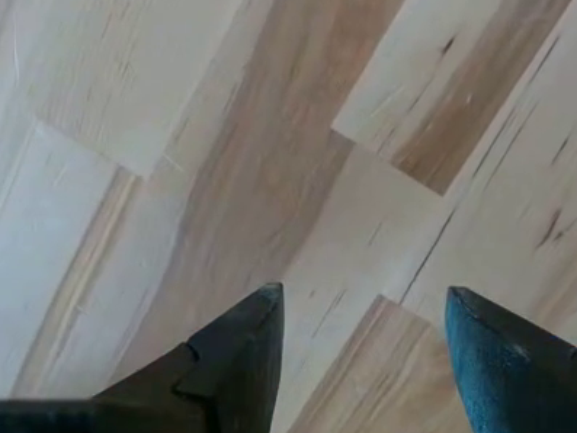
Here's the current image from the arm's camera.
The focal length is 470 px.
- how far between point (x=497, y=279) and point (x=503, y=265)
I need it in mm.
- 5 mm
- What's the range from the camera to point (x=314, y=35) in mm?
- 152 mm
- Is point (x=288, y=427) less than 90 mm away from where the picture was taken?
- no
